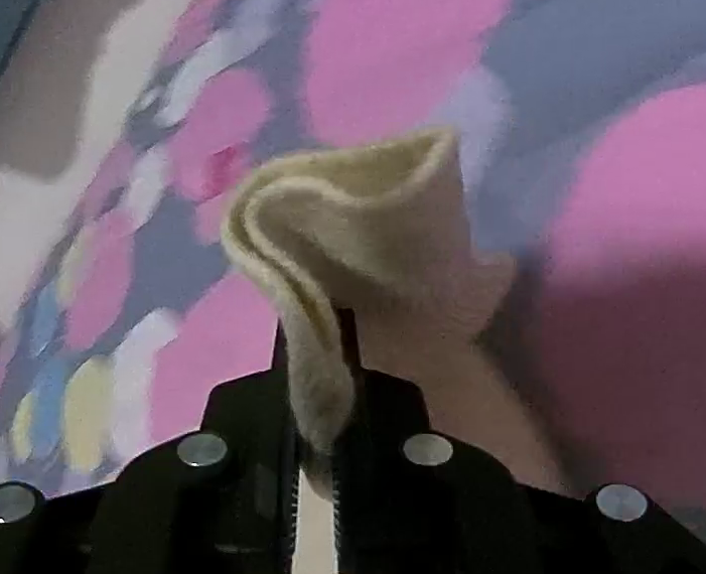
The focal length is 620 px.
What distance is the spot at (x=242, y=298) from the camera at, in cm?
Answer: Approximately 36.0 cm.
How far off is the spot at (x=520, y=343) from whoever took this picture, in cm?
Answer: I'd say 21.1 cm.
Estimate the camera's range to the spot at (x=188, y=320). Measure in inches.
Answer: It's roughly 15.9 in from the lens.
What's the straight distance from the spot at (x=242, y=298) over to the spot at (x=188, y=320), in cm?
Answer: 6.4 cm
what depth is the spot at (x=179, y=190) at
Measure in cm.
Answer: The depth is 48.4 cm.
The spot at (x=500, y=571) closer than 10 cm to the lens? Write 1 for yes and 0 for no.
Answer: 1
